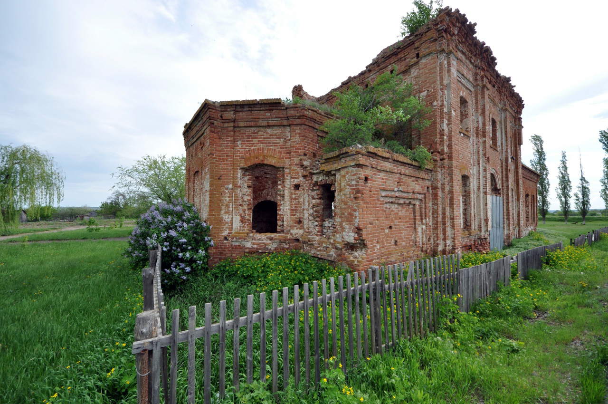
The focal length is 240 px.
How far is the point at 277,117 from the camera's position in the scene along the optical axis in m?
8.06

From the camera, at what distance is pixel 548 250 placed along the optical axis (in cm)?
868

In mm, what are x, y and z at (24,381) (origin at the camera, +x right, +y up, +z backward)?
(-3476, -2230, -3045)

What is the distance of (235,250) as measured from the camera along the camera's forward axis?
8016 mm

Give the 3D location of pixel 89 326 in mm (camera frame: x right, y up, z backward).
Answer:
(-3871, -2237, -4410)

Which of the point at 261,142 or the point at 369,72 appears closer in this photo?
the point at 261,142

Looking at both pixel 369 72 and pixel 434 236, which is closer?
pixel 434 236

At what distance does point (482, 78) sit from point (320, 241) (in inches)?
412

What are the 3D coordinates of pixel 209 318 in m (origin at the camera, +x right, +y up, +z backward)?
(-0.91, -1.12, -2.36)

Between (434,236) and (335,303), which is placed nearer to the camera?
(335,303)

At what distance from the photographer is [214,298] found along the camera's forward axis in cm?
579

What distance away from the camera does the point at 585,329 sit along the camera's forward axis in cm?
444

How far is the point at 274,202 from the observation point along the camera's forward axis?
1054 cm

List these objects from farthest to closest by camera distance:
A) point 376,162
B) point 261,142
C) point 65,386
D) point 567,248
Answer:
point 567,248 → point 261,142 → point 376,162 → point 65,386

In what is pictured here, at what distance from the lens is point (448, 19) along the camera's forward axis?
8.36m

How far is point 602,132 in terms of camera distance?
25.0 metres

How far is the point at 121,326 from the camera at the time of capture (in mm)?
4352

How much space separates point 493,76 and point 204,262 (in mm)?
15330

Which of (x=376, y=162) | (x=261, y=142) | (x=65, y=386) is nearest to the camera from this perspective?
(x=65, y=386)

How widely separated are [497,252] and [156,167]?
22.5m

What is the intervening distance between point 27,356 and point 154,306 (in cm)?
211

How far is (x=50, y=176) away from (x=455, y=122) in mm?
22395

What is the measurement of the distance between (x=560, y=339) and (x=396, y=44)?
10112mm
